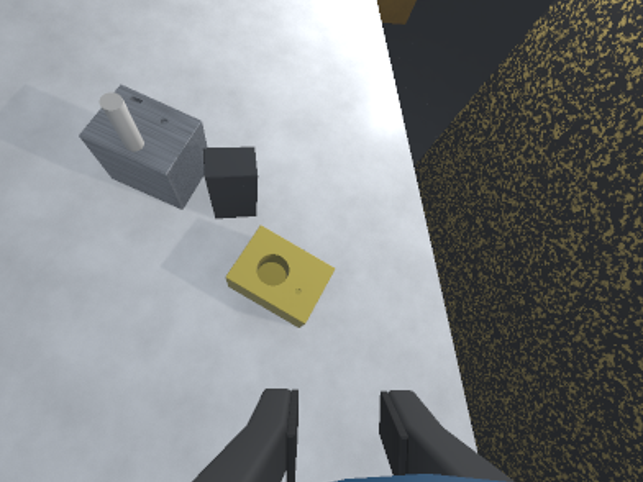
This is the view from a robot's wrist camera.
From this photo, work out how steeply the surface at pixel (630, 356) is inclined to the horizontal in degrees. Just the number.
90
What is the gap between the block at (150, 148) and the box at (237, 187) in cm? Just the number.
2.0
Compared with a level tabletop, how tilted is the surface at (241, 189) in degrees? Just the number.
90
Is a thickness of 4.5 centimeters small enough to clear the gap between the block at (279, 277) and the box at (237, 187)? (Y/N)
N.
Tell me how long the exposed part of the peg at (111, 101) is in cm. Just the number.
5.0
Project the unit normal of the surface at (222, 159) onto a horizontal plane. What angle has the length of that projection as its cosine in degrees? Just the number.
90
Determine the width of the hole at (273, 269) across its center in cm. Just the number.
3.0
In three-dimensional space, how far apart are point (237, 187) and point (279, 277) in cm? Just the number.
9.6
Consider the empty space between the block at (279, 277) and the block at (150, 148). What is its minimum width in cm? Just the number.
8.5
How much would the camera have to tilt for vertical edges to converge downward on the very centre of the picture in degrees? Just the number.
23
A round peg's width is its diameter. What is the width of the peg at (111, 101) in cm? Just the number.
1.6
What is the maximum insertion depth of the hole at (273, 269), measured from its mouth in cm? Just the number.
2.7
